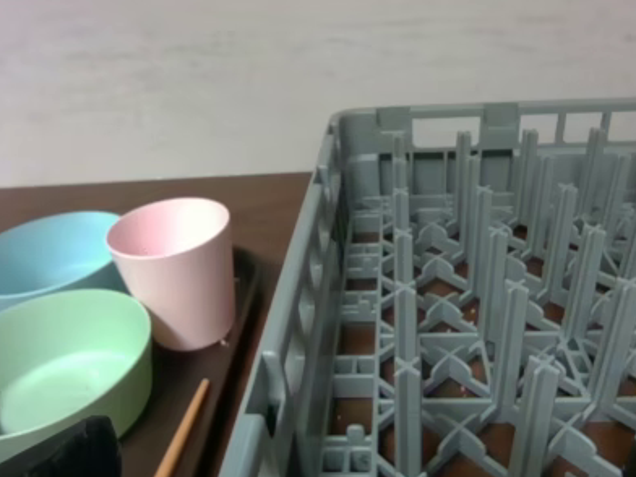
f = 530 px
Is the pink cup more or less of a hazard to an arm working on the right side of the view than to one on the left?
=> Less.
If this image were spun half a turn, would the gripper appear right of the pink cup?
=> No.
